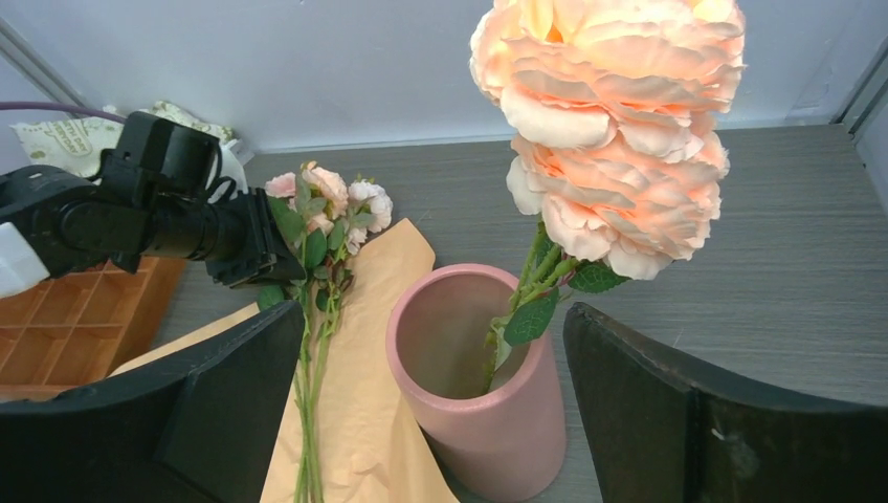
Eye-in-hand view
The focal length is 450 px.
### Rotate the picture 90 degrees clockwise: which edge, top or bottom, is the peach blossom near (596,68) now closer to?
Bottom.

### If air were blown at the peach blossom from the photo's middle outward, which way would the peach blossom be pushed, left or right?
Right.

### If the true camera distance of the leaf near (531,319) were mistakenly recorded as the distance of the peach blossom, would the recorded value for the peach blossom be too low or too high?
Too high.

